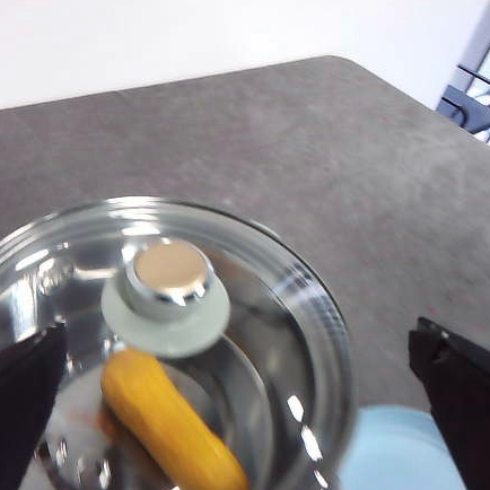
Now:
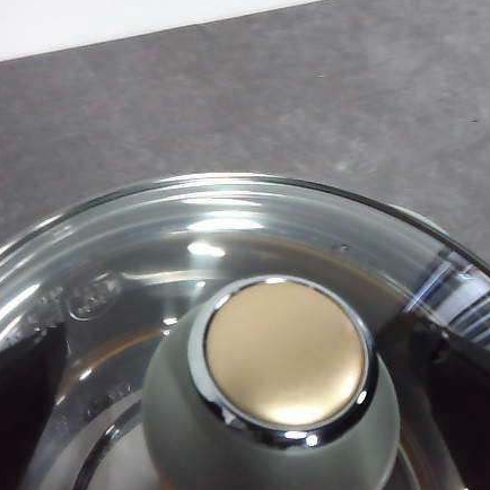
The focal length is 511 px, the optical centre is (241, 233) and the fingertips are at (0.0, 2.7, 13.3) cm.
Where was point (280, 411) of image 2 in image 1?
[168, 290]
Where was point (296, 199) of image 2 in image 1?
[185, 214]
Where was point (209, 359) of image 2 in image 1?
[137, 274]
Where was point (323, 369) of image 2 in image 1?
[187, 278]
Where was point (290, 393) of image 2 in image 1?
[173, 285]
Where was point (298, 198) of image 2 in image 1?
[187, 213]
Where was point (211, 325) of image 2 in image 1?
[138, 261]
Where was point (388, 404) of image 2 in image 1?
[221, 296]
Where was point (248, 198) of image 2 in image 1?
[155, 213]
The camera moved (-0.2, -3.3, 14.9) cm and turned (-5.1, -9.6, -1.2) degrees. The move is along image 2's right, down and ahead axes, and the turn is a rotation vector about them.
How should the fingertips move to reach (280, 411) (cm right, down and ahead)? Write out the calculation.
Match in image 1: (168, 290)
Lens distortion: small
Without the rotation = (168, 290) rotated by (5.1, 9.6, 1.2) degrees = (254, 243)
Disparity in y = 243 - 411 = -168 px
Pixels from centre = 243 - 233 = 10 px
Depth = (focal length × move down - pixels from centre × move ahead) / disparity = (511 × (-3.3) - 10 × 14.9) / (-168) = (-1686.3 - 149) / (-168) = -1835.3 / (-168) = 10.9 cm
Right of the camera = (x - centre x) × depth / focal length = (280 - 241) × 10.9 / 511 = 0.8 cm
Down from the camera = (y - centre y) × depth / focal length = (411 - 233) × 10.9 / 511 = 3.8 cm
From the fingertips = (right, down, depth) - fingertips = (0.8, 3.8, 10.9) - (0.0, 2.7, 13.3) = (0.8, 1.1, -2.4) cm
Would the fingertips close on that exact spot? maybe
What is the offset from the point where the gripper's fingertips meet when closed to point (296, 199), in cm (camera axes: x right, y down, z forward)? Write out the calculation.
Match in image 1: (185, 214)
Lens distortion: small
Without the rotation = (185, 214) rotated by (5.1, 9.6, 1.2) degrees = (272, 168)
Disparity in y = 168 - 199 = -31 px
Pixels from centre = 168 - 233 = -65 px
Depth = (focal length × move down - pixels from centre × move ahead) / disparity = (511 × (-3.3) - (-65) × 14.9) / (-31) = (-1686.3 - (-968.5)) / (-31) = -717.8 / (-31) = 23.2 cm
Right of the camera = (x - centre x) × depth / focal length = (296 - 241) × 23.2 / 511 = 2.5 cm
Down from the camera = (y - centre y) × depth / focal length = (199 - 233) × 23.2 / 511 = -1.5 cm
From the fingertips = (right, down, depth) - fingertips = (2.5, -1.5, 23.2) - (0.0, 2.7, 13.3) = (2.5, -4.2, 9.9) cm
Would the fingertips close on that exact spot? no
